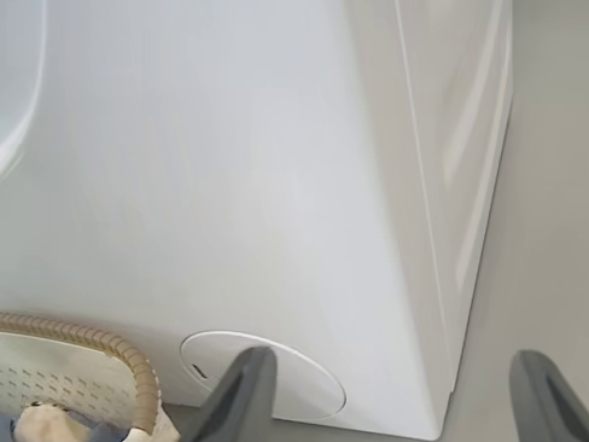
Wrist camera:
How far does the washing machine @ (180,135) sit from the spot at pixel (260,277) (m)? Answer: 0.08 m
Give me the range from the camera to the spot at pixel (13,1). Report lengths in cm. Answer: 24 cm
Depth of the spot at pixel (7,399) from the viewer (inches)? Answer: 18 in
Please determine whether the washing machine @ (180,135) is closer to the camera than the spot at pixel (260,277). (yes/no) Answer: yes
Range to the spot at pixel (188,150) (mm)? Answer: 242 mm
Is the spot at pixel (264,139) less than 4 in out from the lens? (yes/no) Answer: no
